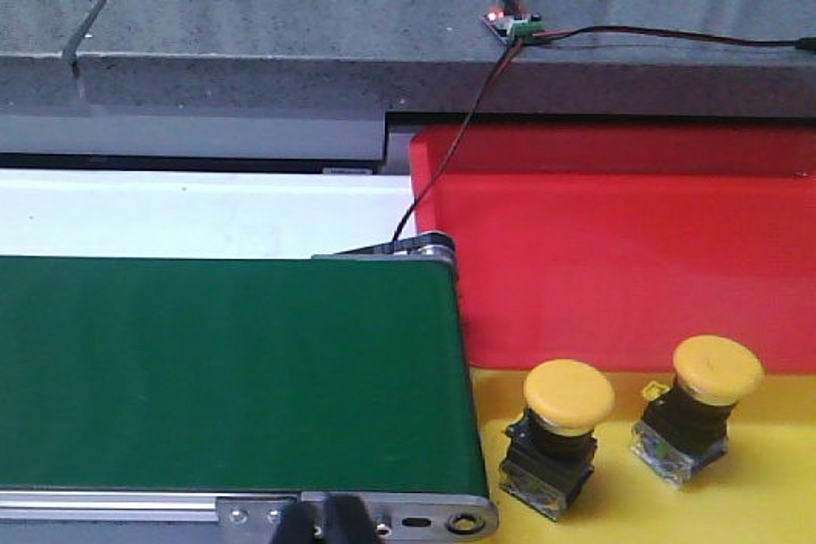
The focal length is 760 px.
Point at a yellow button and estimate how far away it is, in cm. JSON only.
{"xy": [567, 392], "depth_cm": 33.3}
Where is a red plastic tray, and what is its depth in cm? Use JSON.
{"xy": [616, 239], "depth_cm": 53.5}
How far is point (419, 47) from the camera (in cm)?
54.0
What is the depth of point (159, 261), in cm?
40.8
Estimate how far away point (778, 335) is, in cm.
46.8
